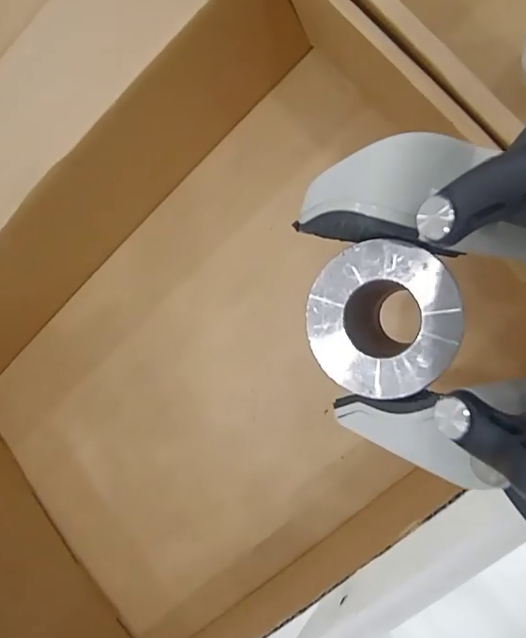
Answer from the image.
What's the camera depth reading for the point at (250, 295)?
246 mm
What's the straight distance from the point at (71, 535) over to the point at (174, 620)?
82 mm
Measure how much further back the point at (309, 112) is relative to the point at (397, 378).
128 mm
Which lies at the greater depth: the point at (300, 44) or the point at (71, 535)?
the point at (71, 535)
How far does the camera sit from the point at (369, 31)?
156 mm
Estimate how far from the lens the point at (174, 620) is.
267 mm
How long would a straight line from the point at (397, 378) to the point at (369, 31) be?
131 mm
